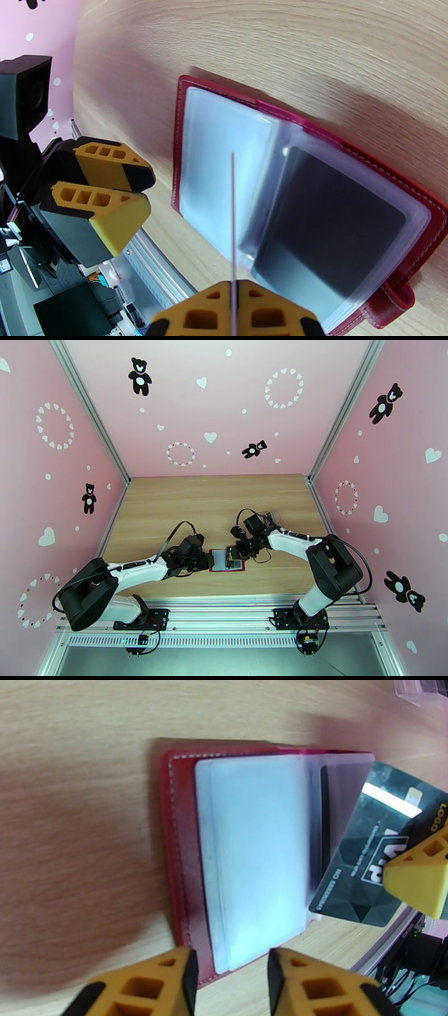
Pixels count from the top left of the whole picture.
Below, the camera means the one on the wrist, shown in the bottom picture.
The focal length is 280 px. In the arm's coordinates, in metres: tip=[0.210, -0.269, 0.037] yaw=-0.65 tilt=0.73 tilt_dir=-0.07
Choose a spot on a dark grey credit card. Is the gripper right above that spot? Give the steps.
Dark grey credit card: at (366, 865)
Where the gripper would land: (199, 933)
Offset right in the picture ≈ 0.079 m
Offset up in the picture ≈ 0.022 m
Picture right, in the arm's axes = (cos(yaw), sin(yaw)) = (cos(-0.65), sin(-0.65)) = (0.796, -0.605)
Picture up, in the arm's axes = (-sin(yaw), cos(yaw)) = (0.605, 0.796)
Move = offset right × picture right + offset up × picture up = 0.079 × (0.796, -0.605) + 0.022 × (0.605, 0.796) = (0.076, -0.030) m
New position = tip + move = (0.210, -0.269) + (0.076, -0.030) = (0.286, -0.299) m
Length of the move = √(0.076² + (-0.030)²) = 0.082 m
Lined up (within 0.02 m)? 0.082 ≥ 0.02, so no
